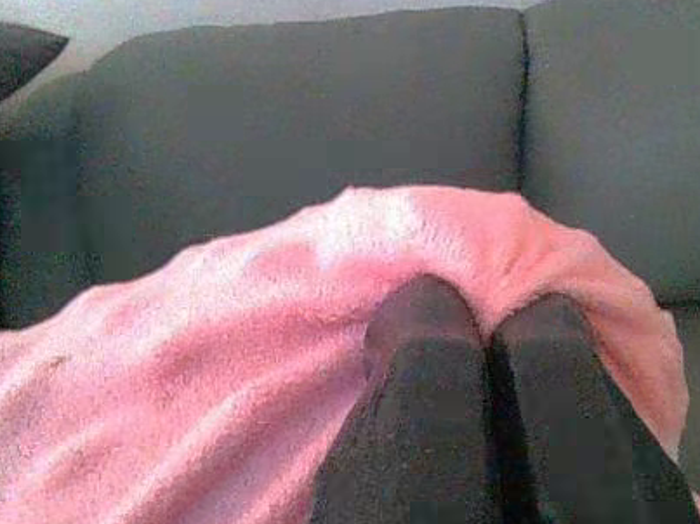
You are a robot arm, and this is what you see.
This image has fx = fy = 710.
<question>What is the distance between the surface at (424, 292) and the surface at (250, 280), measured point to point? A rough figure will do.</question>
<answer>3 centimetres</answer>
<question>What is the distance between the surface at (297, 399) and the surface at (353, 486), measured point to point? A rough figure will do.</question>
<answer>4 centimetres</answer>
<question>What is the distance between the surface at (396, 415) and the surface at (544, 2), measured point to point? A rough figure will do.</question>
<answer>85 centimetres</answer>
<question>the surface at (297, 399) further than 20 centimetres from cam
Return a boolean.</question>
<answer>false</answer>
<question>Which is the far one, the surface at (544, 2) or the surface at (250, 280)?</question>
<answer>the surface at (544, 2)</answer>
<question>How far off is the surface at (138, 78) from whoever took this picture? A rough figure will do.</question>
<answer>86 centimetres</answer>
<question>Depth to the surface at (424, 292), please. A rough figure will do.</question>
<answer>10 centimetres</answer>
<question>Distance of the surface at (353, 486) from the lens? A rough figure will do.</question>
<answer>6 centimetres</answer>
